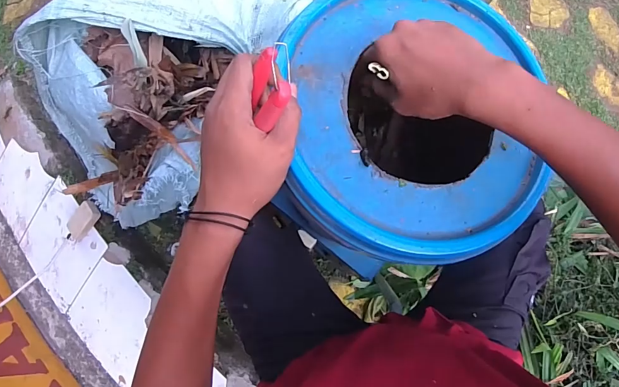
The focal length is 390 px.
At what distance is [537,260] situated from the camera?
0.562 m

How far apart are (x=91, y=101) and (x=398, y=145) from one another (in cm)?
54.3

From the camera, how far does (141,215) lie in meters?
0.651

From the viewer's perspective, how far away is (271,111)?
286mm

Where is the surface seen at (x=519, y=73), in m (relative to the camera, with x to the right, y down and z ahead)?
(0.154, -0.093, 0.249)

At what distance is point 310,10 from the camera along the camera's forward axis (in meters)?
0.357

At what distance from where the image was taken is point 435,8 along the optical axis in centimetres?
38.4

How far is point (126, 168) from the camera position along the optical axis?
621mm

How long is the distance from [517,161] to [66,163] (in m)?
1.223

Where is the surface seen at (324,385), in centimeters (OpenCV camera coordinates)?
(1.1, 19.3, 35.9)

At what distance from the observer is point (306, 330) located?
56.3 centimetres

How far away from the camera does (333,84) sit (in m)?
0.358

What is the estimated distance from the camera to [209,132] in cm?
31.1

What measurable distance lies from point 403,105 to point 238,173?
0.149 meters

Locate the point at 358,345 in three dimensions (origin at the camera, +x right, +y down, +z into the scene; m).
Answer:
(0.055, 0.180, 0.432)
